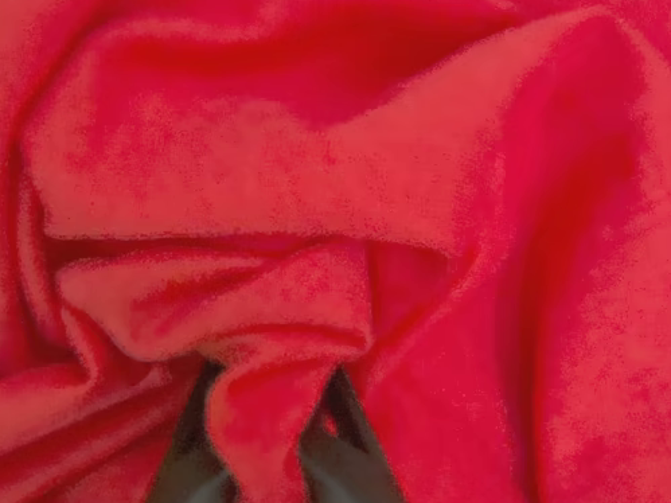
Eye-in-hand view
distance camera pixel (62, 10)
I need it in cm. Number only.
Answer:
8.1
what is distance of pixel (55, 119) to the camera
I need it in cm. Number only.
Answer:
8.1
Pixel (88, 80) — depth? I need it in cm. Number only.
Answer:
8.3
what depth is pixel (260, 190) at
I need it in cm. Number only.
Answer:
8.5
Measure pixel (62, 10) to pixel (55, 119), straight line. I need it in cm. Number only.
Answer:
1.4
